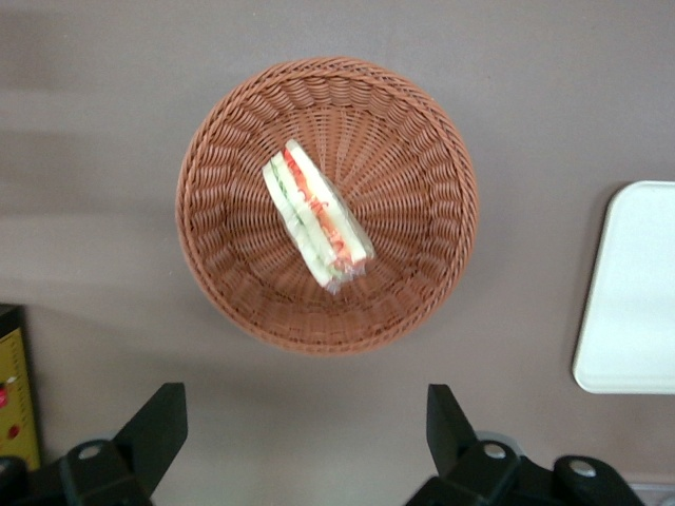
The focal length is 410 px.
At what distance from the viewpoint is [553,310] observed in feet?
1.610

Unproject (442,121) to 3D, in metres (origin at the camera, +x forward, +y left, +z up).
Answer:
(0.371, -0.093, 0.124)

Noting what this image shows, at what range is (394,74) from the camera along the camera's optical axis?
35.8cm

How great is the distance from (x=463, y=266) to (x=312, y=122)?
0.685ft

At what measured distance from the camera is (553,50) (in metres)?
0.409

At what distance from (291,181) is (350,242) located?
9.0 centimetres

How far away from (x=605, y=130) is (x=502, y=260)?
0.174 meters

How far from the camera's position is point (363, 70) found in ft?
1.173

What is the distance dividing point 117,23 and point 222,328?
0.333 metres

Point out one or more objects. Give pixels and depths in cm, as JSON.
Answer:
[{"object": "tray", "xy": [632, 290], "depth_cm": 48.5}]

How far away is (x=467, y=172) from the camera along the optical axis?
15.06 inches

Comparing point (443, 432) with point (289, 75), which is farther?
point (289, 75)

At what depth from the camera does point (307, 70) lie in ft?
1.166

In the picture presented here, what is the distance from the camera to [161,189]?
43.8 centimetres

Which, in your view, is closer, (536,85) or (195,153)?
(195,153)

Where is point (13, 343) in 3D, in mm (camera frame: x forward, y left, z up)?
(462, 372, -96)

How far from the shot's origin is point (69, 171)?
431 mm

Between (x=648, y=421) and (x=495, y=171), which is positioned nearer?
(x=495, y=171)
